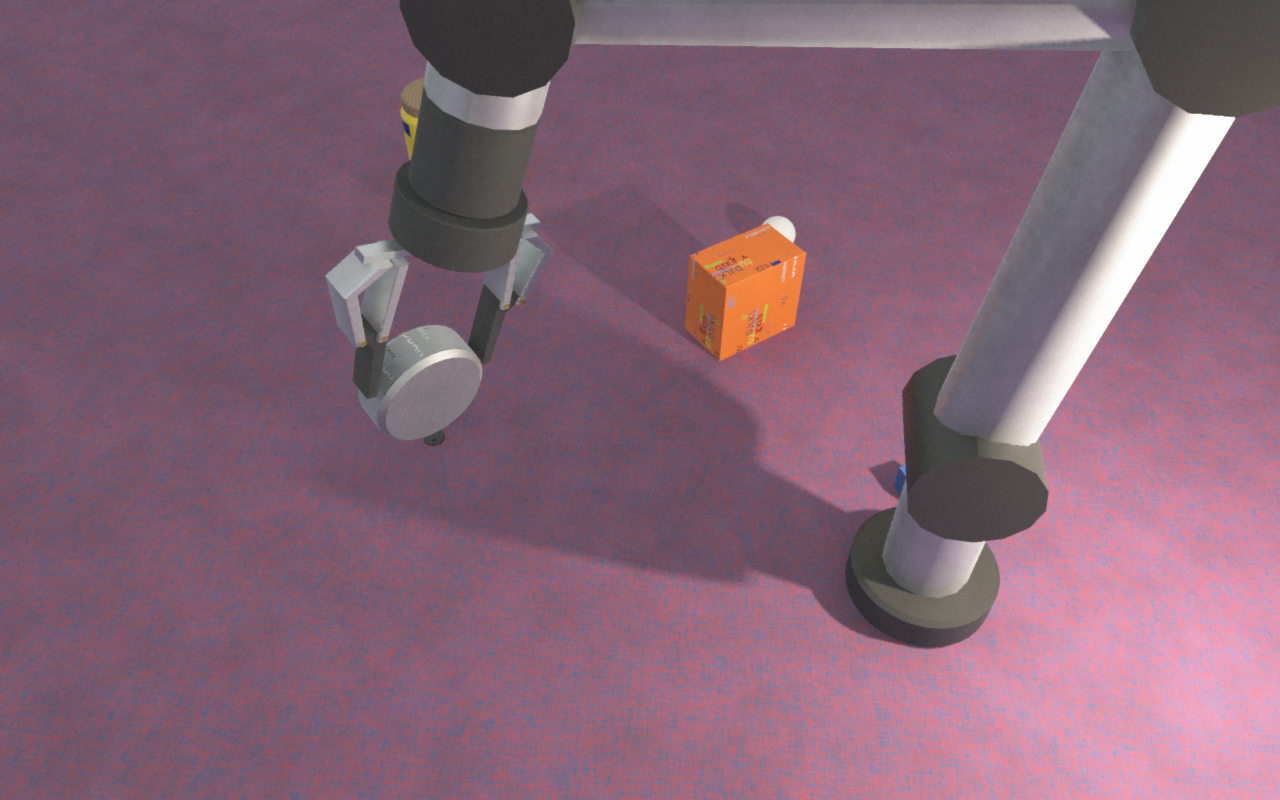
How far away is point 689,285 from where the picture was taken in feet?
3.077

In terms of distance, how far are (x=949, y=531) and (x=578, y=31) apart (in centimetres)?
39.6

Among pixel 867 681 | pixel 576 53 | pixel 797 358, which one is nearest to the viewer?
pixel 867 681

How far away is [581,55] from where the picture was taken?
4.562ft

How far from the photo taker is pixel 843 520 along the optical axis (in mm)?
815

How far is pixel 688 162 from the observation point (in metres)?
1.197

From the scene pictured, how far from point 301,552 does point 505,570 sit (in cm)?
16.9

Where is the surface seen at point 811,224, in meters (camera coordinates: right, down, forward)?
(0.198, -0.203, 1.109)

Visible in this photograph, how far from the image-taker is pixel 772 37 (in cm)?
45.9

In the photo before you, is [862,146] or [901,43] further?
[862,146]

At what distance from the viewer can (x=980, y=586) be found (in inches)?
28.72

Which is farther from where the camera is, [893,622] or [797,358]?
[797,358]

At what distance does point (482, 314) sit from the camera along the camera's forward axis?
681 millimetres

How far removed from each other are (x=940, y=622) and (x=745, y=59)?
94.6 cm

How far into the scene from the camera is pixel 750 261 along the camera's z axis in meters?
0.908

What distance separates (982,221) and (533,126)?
73.8 centimetres

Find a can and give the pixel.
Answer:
[423,383]

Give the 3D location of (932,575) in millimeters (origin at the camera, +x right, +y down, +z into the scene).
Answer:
(214, 129, 703)
